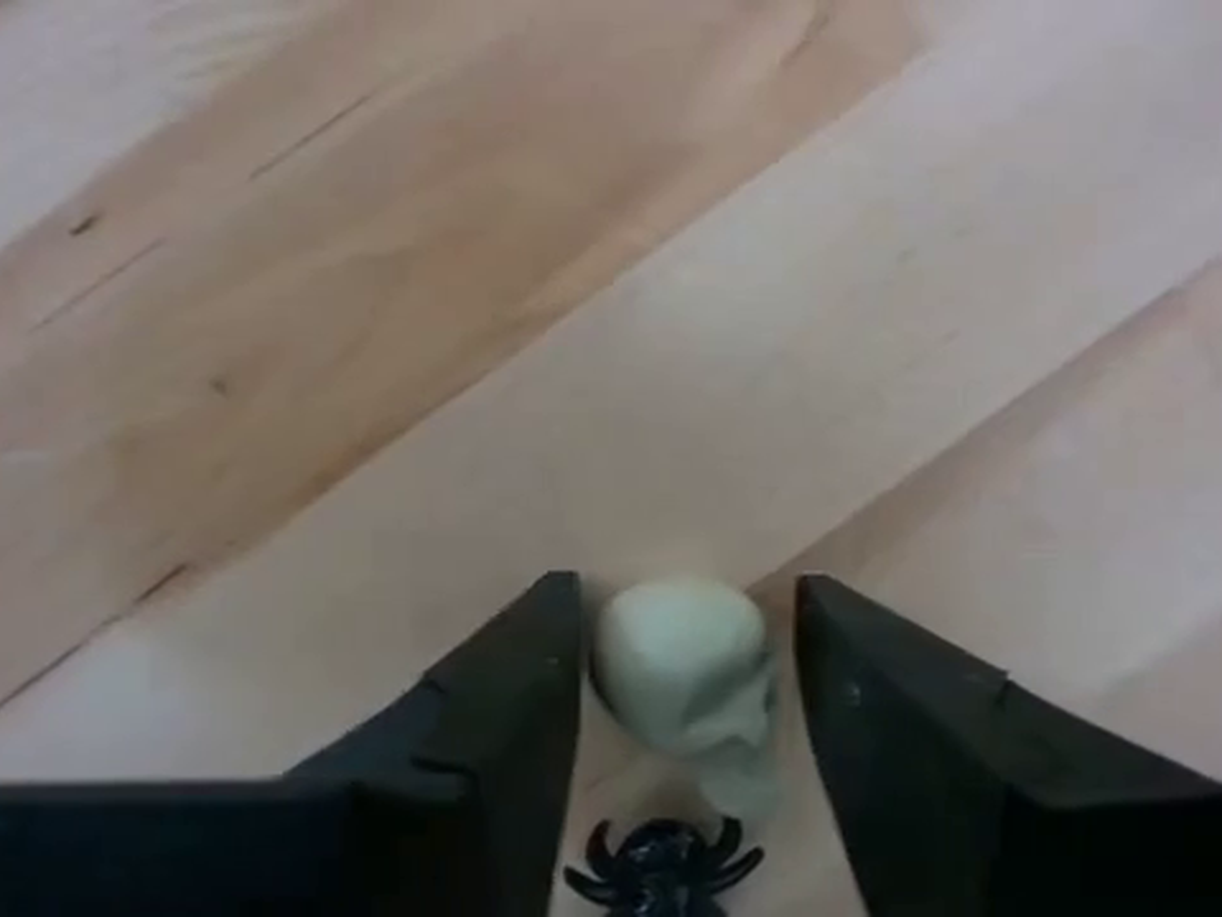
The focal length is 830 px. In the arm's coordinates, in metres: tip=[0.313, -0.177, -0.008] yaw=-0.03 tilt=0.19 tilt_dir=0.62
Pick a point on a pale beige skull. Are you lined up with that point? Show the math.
Pale beige skull: at (686, 666)
Spot straight below the gripper: (691, 609)
Error right in the image ≈ -0.004 m
Error up in the image ≈ -0.001 m
Image right, in the arm's axes = (cos(yaw), sin(yaw)) = (cos(-0.03), sin(-0.03)) = (1.000, -0.030)
Image up, in the arm's axes = (-sin(yaw), cos(yaw)) = (0.030, 1.000)
Move = error right × image right + error up × image up = -0.004 × (1.000, -0.030) + (-0.001) × (0.030, 1.000) = (-0.004, -0.001) m
Goal = tip + move = (0.313, -0.177) + (-0.004, -0.001) = (0.309, -0.178) m
Length of the move = √((-0.004)² + (-0.001)²) = 0.004 m
Lined up (within 0.02 m)? 0.004 < 0.02, so yes
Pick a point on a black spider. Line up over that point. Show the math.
Black spider: at (660, 857)
Spot straight below the gripper: (691, 609)
Error right in the image ≈ -0.005 m
Error up in the image ≈ -0.035 m
Image right, in the arm's axes = (cos(yaw), sin(yaw)) = (cos(-0.03), sin(-0.03)) = (1.000, -0.030)
Image up, in the arm's axes = (-sin(yaw), cos(yaw)) = (0.030, 1.000)
Move = error right × image right + error up × image up = -0.005 × (1.000, -0.030) + (-0.035) × (0.030, 1.000) = (-0.006, -0.035) m
Goal = tip + move = (0.313, -0.177) + (-0.006, -0.035) = (0.307, -0.212) m
Length of the move = √((-0.006)² + (-0.035)²) = 0.036 m
Already lined up (within 0.02 m)? 0.036 ≥ 0.02, so no
